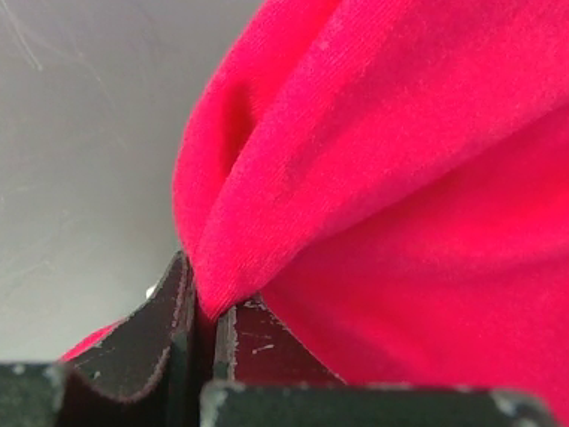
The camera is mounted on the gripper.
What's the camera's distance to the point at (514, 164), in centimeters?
~16.4 cm
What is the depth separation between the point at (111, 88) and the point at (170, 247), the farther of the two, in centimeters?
~11.3 cm
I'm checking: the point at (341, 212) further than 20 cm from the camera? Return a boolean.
false
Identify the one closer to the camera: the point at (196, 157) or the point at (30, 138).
the point at (196, 157)
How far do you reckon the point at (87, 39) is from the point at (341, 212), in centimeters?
~18.7 cm
